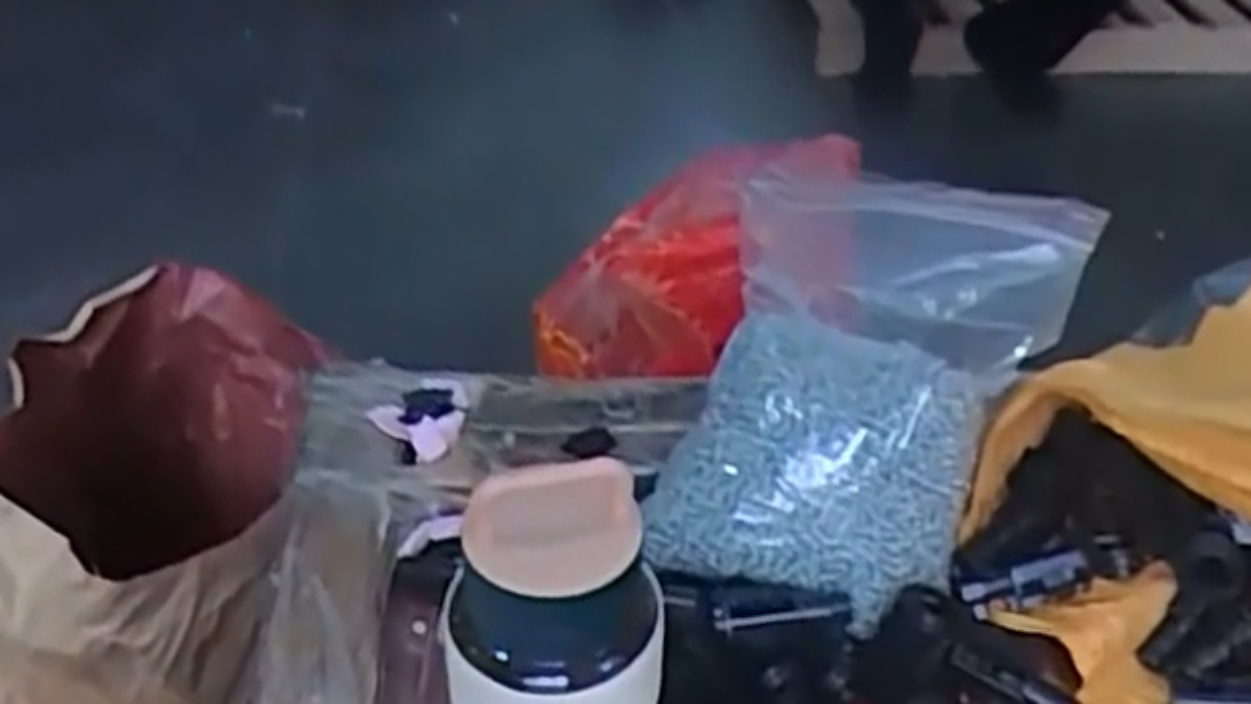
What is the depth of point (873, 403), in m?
0.509
